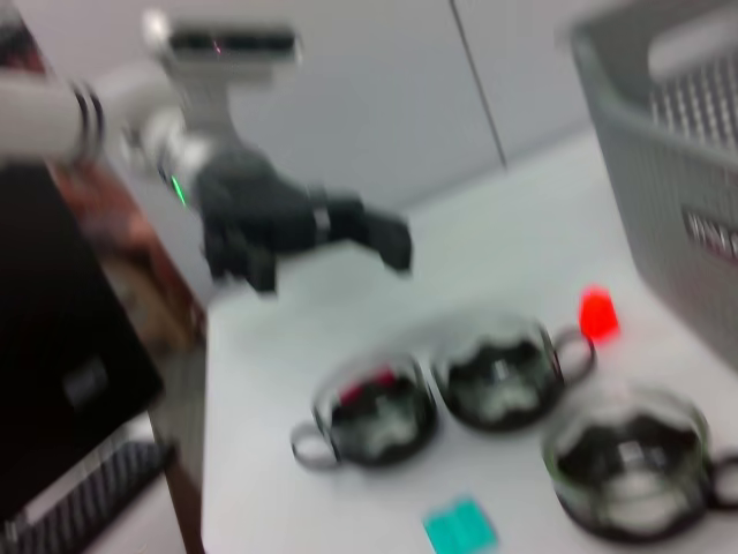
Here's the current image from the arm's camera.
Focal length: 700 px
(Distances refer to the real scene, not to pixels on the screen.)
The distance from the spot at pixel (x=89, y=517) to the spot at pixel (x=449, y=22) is 694 mm.
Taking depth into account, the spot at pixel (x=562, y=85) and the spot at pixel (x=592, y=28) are 356 mm apart.
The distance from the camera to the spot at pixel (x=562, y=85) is 812 mm.
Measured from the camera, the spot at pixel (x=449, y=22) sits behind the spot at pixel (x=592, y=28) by 297 mm.
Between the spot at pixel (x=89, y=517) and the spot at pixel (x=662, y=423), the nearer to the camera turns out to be the spot at pixel (x=662, y=423).
